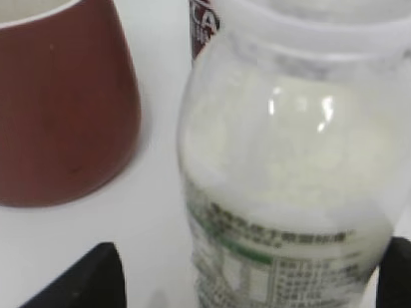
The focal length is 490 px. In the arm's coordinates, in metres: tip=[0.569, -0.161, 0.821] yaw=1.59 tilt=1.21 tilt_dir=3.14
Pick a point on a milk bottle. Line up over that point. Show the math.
Milk bottle: pixel (297, 208)
Spot straight below the gripper: (254, 282)
Gap right in the picture ≈ 0.005 m
Gap up in the picture ≈ -0.008 m (measured parallel to the ground, though from here the point appears above the landing spot)
Picture right, in the arm's axes = (cos(yaw), sin(yaw)) = (cos(1.59), sin(1.59)) = (-0.019, 1.000)
Picture up, in the arm's axes = (-sin(yaw), cos(yaw)) = (-1.000, -0.019)
Move = gap right · picture right + gap up · picture up = 0.005 · (-0.019, 1.000) + (-0.008) · (-1.000, -0.019) = (0.008, 0.005) m
New position = tip + move = (0.569, -0.161) + (0.008, 0.005) = (0.577, -0.156) m
Length of the move = √(0.008² + 0.005²) = 0.009 m
Already lined up (within 0.02 m)? 0.009 < 0.02, so yes
